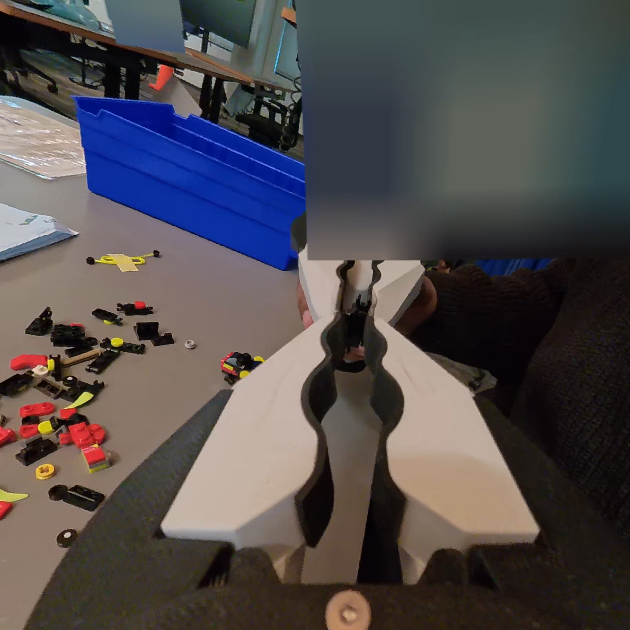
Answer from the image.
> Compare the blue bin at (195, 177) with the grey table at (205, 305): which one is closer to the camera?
The grey table
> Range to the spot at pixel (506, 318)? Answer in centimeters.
31.7 cm
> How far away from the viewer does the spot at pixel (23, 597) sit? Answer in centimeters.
16.3 cm
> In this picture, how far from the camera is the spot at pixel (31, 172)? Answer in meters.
0.527 m
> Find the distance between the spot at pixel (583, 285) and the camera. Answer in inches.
9.3 in
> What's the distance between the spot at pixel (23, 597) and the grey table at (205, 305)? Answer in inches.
10.5 in
